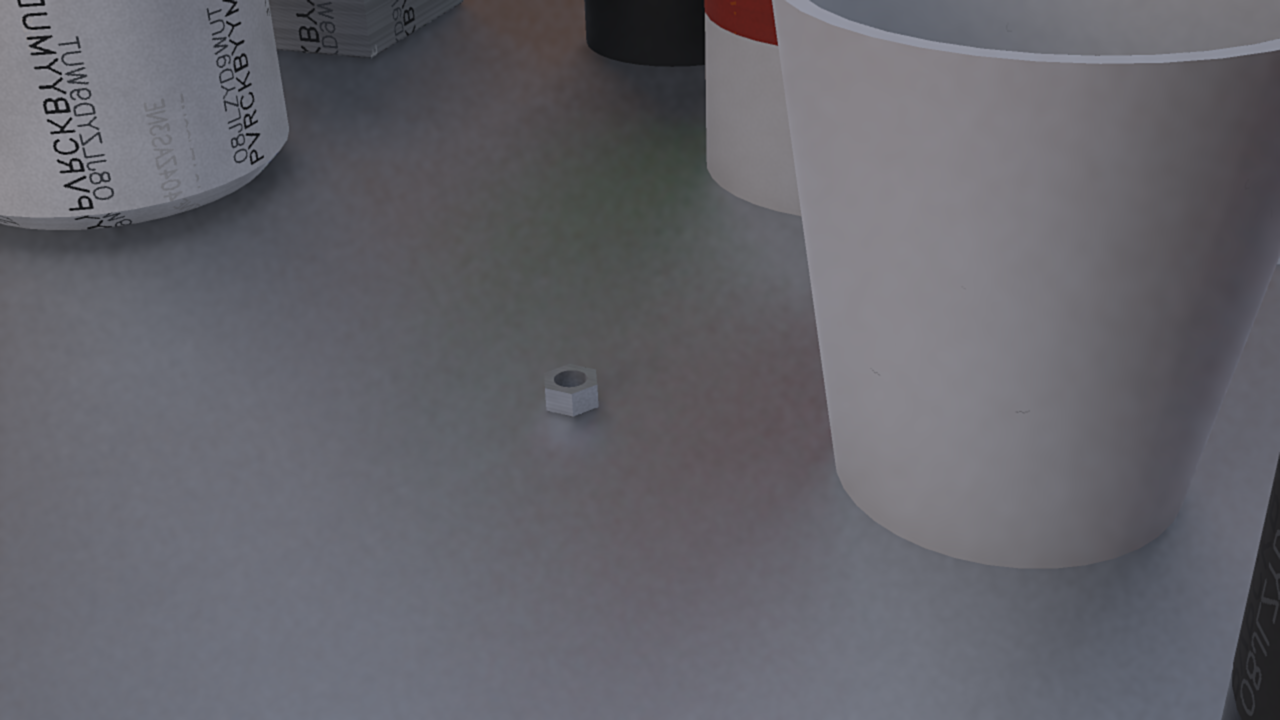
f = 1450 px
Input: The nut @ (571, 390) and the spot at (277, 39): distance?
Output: ~24.9 cm
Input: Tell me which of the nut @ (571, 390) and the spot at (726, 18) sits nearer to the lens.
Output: the nut @ (571, 390)
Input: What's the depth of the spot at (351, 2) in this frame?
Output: ~44.6 cm
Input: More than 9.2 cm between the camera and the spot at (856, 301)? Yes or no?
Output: yes
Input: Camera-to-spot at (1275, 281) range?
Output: ~30.3 cm
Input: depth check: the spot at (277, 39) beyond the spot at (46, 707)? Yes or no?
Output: yes
